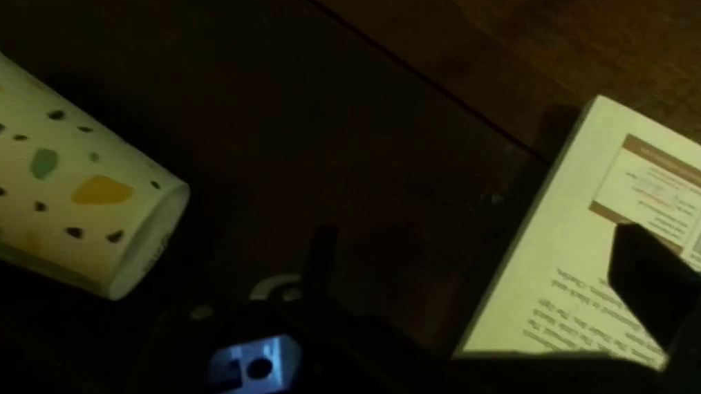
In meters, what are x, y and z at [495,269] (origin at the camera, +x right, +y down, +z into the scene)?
(0.073, 0.037, 0.253)

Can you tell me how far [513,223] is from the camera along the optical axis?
0.829 ft

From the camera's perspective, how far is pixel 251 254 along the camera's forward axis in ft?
0.87

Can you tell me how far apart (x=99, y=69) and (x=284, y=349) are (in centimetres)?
22.0

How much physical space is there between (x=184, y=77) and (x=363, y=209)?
0.379 ft

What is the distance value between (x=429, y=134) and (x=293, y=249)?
9.1 cm

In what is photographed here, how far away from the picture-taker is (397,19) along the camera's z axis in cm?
26.0

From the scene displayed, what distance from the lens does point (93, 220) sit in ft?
0.64

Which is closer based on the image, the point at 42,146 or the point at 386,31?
the point at 42,146

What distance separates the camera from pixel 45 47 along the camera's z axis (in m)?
0.28

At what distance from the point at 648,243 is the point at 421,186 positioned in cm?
13.0

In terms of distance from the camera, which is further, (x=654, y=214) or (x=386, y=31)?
(x=386, y=31)

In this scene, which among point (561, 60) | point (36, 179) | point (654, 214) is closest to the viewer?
point (36, 179)

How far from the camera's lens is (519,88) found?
0.26m

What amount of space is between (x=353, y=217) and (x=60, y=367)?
16.8cm

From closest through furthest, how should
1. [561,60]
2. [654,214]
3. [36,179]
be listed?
[36,179] → [654,214] → [561,60]

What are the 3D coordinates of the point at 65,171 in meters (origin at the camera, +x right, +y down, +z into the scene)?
(-0.107, -0.010, 0.199)

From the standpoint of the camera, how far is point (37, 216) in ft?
0.64

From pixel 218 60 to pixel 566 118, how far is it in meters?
0.18

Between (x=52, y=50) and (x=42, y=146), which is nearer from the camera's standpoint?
(x=42, y=146)

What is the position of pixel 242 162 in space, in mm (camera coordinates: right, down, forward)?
(-55, -18, 265)

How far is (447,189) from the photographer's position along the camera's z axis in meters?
0.26

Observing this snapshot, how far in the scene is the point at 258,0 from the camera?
0.26 metres
